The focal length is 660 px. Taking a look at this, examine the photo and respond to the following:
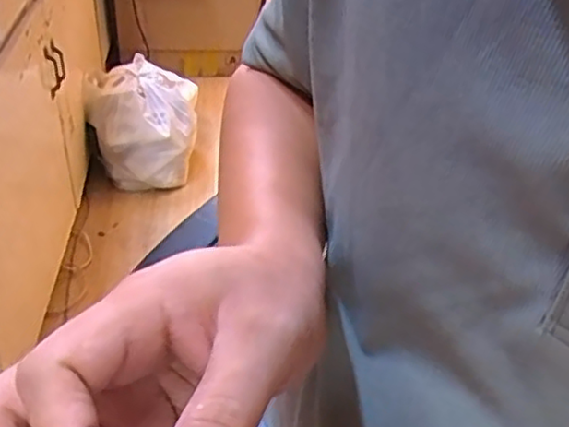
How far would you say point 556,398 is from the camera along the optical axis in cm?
24.3

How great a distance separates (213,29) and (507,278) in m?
1.922

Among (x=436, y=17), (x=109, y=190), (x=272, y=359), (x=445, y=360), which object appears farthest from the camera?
(x=109, y=190)

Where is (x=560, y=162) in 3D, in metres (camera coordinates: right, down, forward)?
(0.086, -0.015, 0.218)

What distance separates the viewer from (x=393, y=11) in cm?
26.4

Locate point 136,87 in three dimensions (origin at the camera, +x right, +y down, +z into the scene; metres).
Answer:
(-0.367, -0.306, 1.627)

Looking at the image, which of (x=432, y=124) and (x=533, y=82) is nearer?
(x=533, y=82)

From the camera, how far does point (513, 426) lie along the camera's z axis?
0.876 ft

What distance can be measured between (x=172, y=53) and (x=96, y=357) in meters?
1.825

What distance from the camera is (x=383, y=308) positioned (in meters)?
0.309

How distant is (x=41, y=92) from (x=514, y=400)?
1197 mm

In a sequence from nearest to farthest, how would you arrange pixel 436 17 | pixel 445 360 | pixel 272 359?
1. pixel 272 359
2. pixel 436 17
3. pixel 445 360

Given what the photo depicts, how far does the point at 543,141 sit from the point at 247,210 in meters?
0.151

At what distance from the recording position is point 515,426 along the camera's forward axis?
0.873 feet

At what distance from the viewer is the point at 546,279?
23.4cm

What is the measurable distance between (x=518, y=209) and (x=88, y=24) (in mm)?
1601

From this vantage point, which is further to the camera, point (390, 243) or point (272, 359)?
point (390, 243)

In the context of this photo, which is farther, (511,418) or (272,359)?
(511,418)

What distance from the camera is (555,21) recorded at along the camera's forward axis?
21.5cm

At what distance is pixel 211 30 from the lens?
80.62 inches

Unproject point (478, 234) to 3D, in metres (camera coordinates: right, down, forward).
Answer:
(0.070, 0.008, 0.251)

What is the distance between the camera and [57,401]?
0.611 ft

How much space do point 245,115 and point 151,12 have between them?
1.570m
